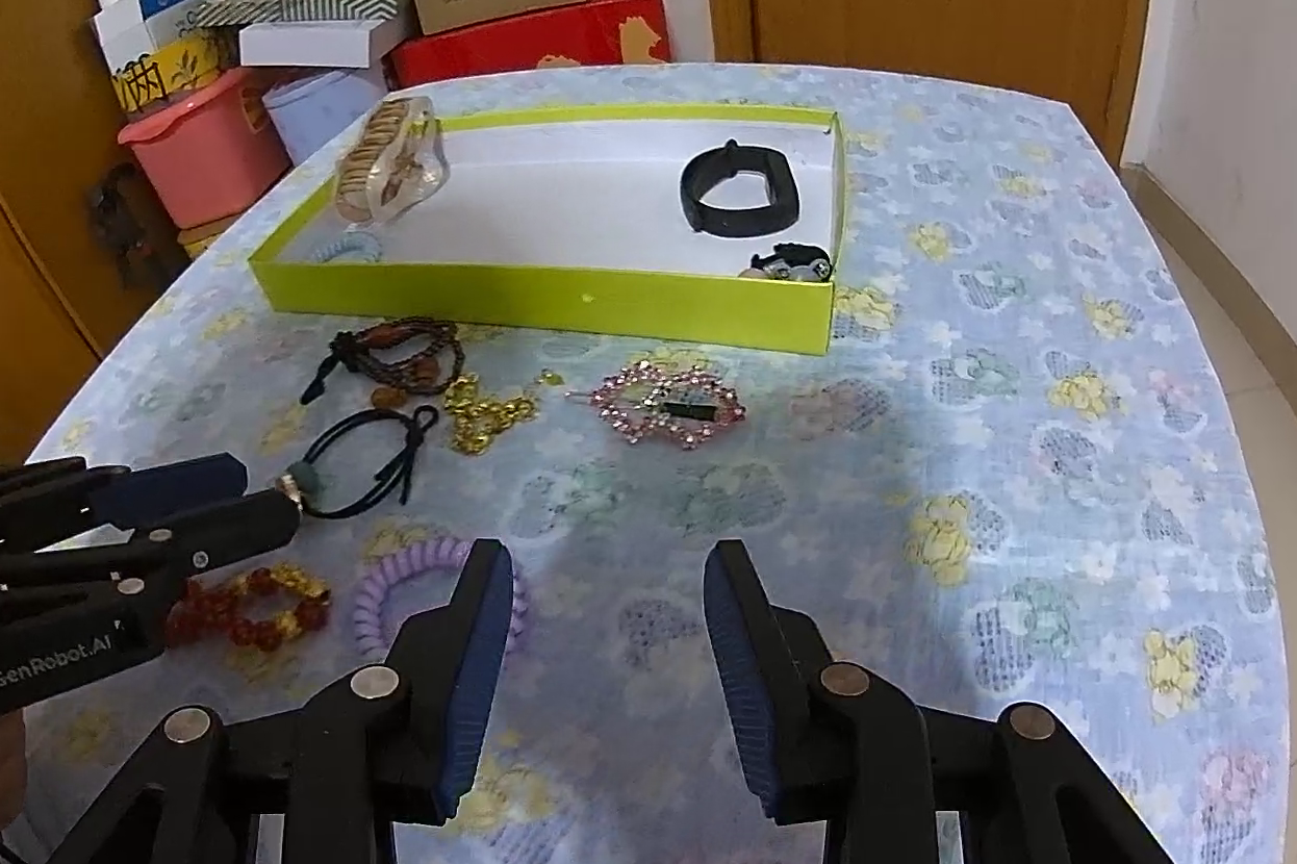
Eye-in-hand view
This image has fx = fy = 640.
Using the usual image convention with the origin at the top-left corner, which has a greater row index: the black wristband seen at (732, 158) or the pink beaded hair clip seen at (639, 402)?

the pink beaded hair clip

If detections are sorted by top-left-origin y in ascending order, which comes first, the pink beaded hair clip or the black wristband?

the black wristband

